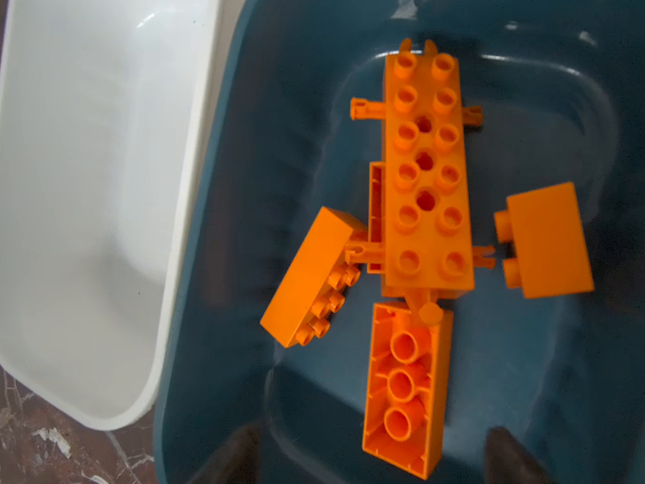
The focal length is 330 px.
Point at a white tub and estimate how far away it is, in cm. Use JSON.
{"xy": [120, 30], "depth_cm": 23.2}
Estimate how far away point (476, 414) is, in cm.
15.7
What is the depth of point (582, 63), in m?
0.136
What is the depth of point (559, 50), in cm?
13.7
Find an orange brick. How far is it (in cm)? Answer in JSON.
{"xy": [410, 350], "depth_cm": 14.9}
